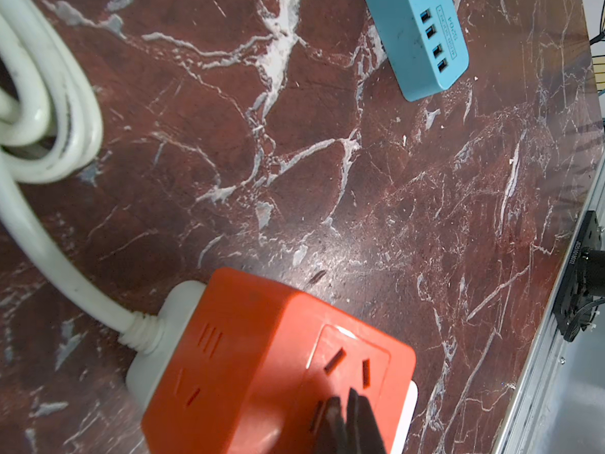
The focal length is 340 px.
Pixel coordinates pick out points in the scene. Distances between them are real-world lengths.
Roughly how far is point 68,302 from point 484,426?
36.3 cm

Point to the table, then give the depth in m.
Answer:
[387, 174], 0.237 m

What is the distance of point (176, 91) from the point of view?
0.159m

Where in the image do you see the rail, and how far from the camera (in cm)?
(506, 453), 35.3 cm

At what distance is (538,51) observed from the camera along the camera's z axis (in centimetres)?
38.2

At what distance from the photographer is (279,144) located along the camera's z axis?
0.189m

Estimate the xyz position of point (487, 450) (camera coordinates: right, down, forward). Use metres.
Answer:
(0.188, 0.212, 0.331)

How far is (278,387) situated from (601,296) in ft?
1.810

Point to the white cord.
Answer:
(31,239)

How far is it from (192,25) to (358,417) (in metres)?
0.164

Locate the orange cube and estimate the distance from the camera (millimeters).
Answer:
(259,377), 86 millimeters

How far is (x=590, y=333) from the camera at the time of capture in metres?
0.504

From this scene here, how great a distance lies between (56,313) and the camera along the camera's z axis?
14.0 cm

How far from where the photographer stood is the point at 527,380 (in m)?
0.384

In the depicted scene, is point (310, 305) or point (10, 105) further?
point (10, 105)

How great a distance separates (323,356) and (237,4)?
0.532ft

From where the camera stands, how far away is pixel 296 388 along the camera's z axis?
0.295 ft

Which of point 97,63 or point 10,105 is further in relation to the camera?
point 97,63

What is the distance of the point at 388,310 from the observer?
0.797 ft

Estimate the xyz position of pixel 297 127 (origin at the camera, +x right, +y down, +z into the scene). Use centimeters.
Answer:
(-0.1, -5.3, 19.5)

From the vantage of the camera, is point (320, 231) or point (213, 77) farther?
point (320, 231)
